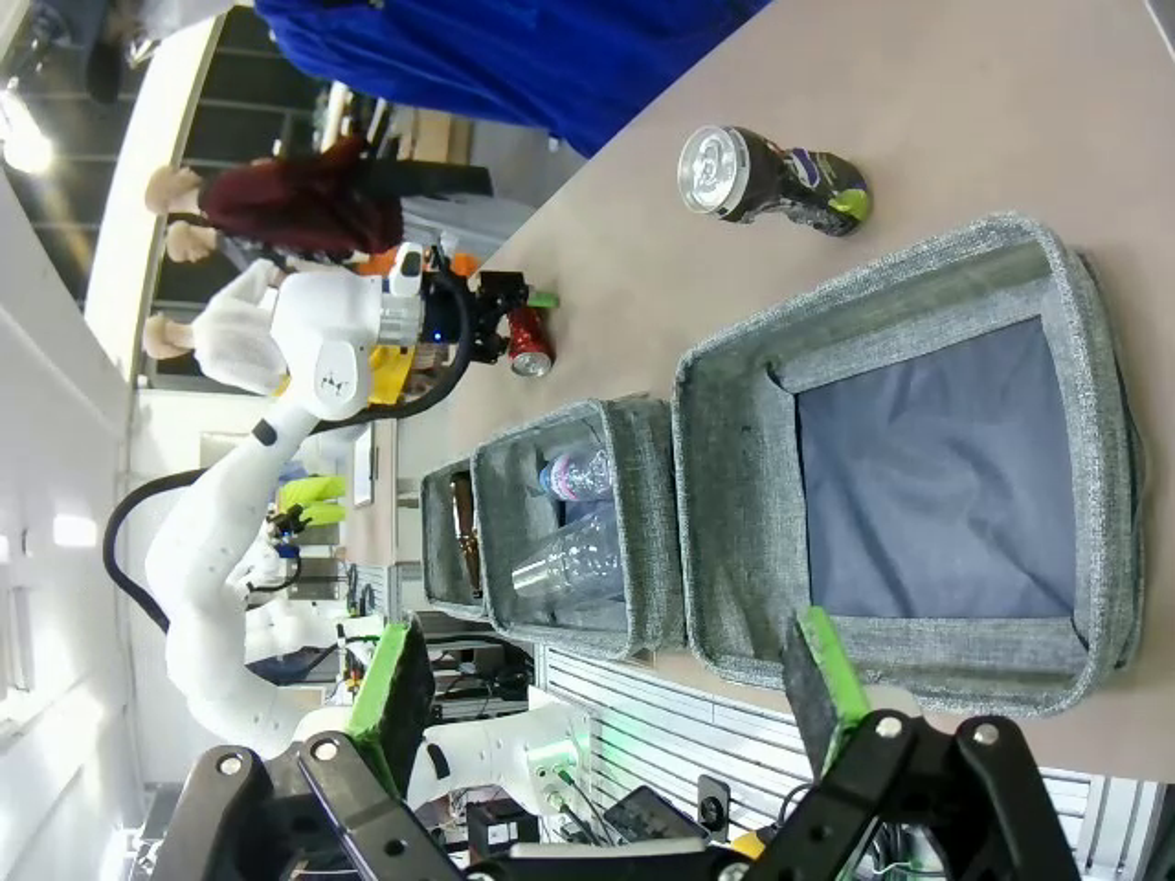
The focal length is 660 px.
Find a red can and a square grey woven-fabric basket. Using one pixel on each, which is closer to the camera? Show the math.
Red can: pixel (533, 356), depth ≈ 84.0 cm
Square grey woven-fabric basket: pixel (1001, 270), depth ≈ 29.2 cm
Comparison: 29.2 < 84.0
Answer: square grey woven-fabric basket
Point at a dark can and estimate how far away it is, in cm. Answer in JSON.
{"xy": [737, 175], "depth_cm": 34.9}
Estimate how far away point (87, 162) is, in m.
3.55
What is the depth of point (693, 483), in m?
0.46
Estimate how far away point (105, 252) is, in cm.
396.5
